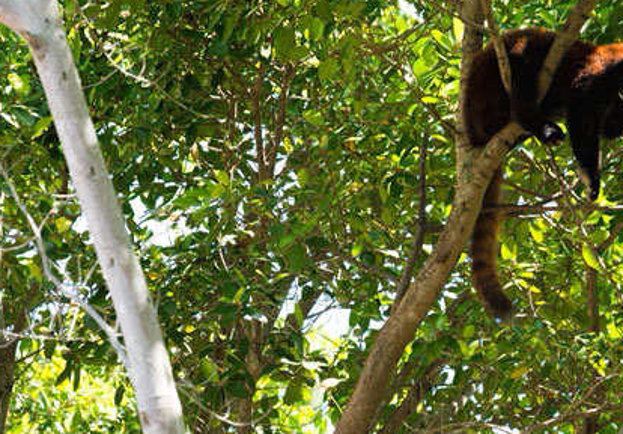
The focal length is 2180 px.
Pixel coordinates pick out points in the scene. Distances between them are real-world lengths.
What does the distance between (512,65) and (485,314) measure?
1682 millimetres

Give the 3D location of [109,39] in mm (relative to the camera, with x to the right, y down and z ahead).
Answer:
(-927, -810, 10020)

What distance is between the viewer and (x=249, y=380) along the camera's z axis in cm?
842

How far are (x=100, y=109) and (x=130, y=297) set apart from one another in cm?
553

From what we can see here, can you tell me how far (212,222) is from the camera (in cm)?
895

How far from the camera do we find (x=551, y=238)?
10631 mm

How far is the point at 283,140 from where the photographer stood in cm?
1190

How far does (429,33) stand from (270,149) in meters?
1.42

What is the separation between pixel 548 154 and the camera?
32.3 feet

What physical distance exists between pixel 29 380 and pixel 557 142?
22.2 feet

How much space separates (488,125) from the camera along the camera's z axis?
29.0 feet

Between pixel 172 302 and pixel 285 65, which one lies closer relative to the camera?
pixel 172 302

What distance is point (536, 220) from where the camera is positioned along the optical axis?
963 cm

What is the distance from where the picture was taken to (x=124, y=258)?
4689mm

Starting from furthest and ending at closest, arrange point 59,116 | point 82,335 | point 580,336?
point 82,335 > point 580,336 > point 59,116

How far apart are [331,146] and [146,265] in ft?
3.25

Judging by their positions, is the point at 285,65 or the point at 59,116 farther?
the point at 285,65

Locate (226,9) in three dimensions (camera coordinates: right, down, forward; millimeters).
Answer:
(-362, -881, 9321)

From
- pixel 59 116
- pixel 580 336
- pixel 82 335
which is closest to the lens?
pixel 59 116

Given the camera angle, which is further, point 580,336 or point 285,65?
point 285,65

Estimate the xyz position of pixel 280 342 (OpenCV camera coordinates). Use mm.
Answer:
(-132, 539, 9348)

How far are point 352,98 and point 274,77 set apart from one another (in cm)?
111

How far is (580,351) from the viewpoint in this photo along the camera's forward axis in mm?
8463
